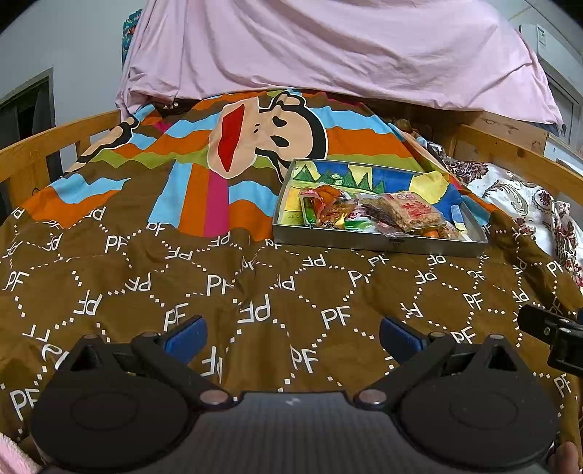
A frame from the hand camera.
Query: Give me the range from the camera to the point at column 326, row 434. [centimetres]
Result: 4.7
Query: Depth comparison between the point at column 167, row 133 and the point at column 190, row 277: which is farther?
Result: point at column 167, row 133
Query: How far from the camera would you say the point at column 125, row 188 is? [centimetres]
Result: 35.6
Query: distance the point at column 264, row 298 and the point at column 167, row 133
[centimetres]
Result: 54.2
